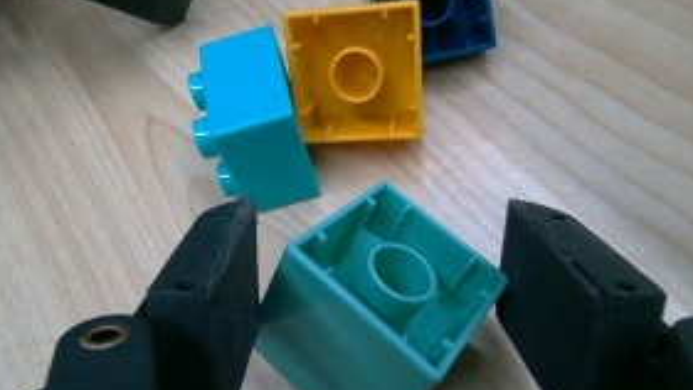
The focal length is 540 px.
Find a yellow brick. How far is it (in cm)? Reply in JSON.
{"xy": [356, 70], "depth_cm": 13.2}
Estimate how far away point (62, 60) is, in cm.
19.0
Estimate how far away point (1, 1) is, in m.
0.22
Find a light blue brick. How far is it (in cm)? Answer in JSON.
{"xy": [252, 112], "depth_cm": 11.7}
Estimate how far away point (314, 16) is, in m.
0.12
